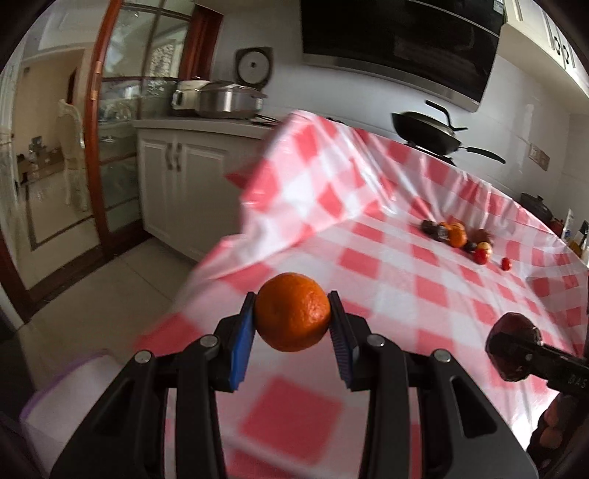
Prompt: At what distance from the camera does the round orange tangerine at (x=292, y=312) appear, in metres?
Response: Roughly 0.094 metres from the viewpoint.

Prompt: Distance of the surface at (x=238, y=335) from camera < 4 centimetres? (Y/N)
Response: N

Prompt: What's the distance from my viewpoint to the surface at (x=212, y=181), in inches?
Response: It's roughly 32.5 inches from the lens.

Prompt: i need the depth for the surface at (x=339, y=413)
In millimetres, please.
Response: Roughly 127 millimetres.

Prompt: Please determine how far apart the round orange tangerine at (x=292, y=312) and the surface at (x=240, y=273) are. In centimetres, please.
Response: roughly 15.2 centimetres

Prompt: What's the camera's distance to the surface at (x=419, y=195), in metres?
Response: Roughly 0.514 metres.

